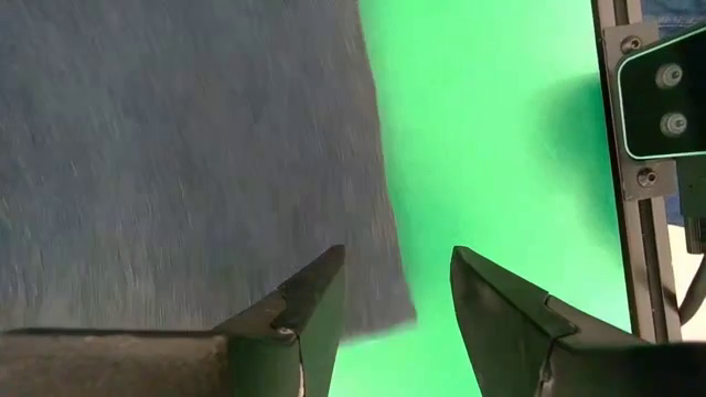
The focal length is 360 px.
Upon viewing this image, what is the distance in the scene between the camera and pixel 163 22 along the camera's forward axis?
14.0cm

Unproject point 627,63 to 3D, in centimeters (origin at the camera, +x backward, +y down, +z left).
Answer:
(-14.7, -5.8, -11.3)

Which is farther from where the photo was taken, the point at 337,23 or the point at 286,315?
the point at 337,23

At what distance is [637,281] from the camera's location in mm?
167

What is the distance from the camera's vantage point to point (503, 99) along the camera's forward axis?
0.162 meters

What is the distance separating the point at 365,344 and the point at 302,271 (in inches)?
3.48

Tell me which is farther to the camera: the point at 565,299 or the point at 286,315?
the point at 565,299

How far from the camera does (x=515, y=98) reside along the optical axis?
0.533 ft

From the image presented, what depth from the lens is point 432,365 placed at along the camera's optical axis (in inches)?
6.39

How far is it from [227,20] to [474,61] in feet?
0.352

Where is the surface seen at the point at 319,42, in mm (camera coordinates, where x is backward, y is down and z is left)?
(-146, -66, 15)

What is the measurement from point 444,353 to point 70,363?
154 millimetres

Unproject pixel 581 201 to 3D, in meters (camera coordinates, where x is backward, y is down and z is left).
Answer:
(-0.165, 0.000, -0.105)

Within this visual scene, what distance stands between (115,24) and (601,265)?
0.766ft

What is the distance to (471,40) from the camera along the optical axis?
0.160m

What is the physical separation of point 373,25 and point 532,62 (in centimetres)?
7.4

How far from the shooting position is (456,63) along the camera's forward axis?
0.527ft

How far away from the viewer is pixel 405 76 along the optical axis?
159mm

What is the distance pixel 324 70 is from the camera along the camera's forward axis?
0.147 meters
